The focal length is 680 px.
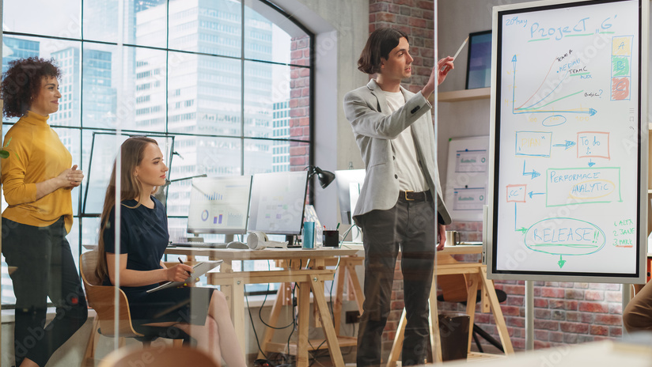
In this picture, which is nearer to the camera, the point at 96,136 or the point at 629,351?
the point at 629,351

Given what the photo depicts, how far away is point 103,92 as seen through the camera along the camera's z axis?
3216 mm

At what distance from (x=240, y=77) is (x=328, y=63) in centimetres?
51

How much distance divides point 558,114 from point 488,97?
114 cm

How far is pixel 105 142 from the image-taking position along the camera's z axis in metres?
3.19

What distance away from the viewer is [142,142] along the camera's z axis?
3211 millimetres

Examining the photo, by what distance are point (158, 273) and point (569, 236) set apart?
1.78 m

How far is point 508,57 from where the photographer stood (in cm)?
298

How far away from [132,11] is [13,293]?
144 centimetres

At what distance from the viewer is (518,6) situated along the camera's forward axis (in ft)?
9.70

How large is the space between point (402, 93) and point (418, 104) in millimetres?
290

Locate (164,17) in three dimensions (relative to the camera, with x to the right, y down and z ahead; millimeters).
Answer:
(-787, -811, 3370)

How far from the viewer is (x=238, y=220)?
135 inches

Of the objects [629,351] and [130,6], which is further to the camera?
[130,6]

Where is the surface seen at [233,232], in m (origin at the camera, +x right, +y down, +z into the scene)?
(-0.47, 0.25, 3.46)

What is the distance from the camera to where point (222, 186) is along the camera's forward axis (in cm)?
340

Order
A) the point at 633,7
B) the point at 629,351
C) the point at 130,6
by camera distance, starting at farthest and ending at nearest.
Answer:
the point at 130,6
the point at 633,7
the point at 629,351

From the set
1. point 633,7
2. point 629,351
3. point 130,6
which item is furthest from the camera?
point 130,6

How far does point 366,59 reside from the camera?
3.67 metres

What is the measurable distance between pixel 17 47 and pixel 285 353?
1.96 m

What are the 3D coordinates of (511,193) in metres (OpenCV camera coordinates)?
(0.80, 0.04, 2.91)

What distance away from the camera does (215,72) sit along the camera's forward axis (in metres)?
3.46

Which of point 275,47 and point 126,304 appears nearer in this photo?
point 126,304
